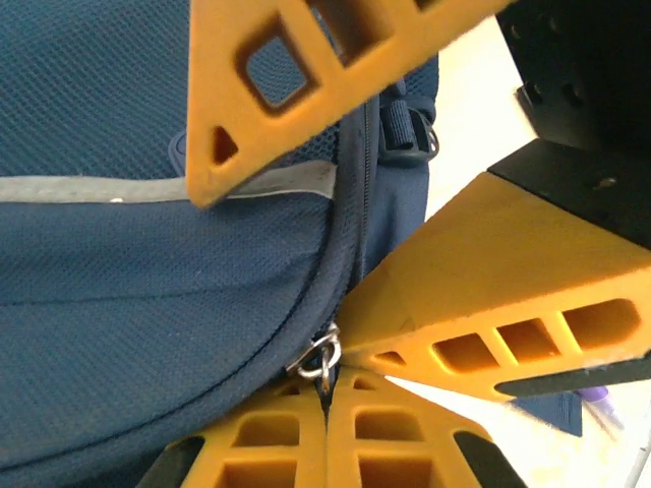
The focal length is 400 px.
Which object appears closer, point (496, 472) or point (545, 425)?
point (496, 472)

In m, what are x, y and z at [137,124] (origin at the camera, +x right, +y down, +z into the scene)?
(-0.041, -0.026, 0.088)

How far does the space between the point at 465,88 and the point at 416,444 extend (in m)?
0.286

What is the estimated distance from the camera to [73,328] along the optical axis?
2.79 inches

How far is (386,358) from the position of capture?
79 millimetres

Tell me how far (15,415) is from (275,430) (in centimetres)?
4.1

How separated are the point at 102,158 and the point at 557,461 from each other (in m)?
0.271

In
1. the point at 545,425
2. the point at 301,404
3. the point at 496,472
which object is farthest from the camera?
the point at 545,425

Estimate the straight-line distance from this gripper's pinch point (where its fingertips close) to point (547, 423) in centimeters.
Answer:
20.2

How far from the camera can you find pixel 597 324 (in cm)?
6.1

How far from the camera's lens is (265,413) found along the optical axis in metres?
0.072

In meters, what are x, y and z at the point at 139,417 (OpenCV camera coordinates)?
(-0.029, 0.027, 0.062)

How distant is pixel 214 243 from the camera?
0.258 ft

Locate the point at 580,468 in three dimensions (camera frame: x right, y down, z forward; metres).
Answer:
(0.150, 0.130, 0.229)

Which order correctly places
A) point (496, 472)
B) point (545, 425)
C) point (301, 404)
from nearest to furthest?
point (496, 472)
point (301, 404)
point (545, 425)

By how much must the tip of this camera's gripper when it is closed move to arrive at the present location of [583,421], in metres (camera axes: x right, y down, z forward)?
(0.156, 0.073, 0.146)

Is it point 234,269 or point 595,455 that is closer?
point 234,269

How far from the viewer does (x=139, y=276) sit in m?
0.076

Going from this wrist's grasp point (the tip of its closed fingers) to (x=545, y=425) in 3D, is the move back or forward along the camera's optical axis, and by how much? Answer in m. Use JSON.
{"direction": "forward", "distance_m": 0.137}

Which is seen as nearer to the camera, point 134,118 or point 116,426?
point 116,426

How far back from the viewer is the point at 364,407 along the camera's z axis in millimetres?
72

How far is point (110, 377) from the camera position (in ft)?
0.214

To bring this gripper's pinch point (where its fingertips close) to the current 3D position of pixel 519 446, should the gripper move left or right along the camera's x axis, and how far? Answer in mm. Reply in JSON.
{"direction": "right", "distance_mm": 108}

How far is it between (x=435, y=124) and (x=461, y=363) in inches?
9.05

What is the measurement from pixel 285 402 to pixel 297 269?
0.025 m

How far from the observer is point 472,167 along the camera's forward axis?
0.269 m
